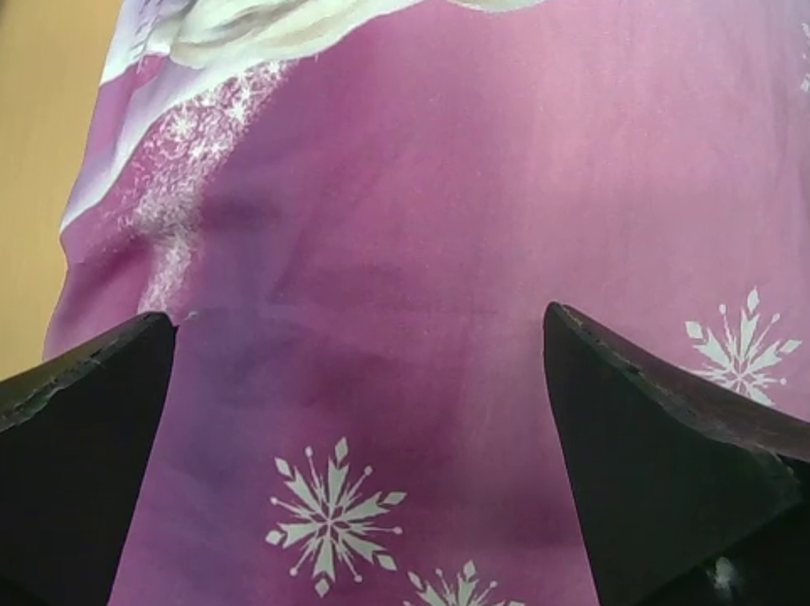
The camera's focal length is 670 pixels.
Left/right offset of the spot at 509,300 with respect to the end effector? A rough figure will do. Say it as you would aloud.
right: four centimetres
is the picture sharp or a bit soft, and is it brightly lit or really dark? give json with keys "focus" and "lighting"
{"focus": "a bit soft", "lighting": "brightly lit"}
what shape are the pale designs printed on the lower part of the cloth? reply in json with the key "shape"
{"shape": "snowflake"}
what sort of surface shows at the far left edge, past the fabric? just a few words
a plain tan, wood-like surface
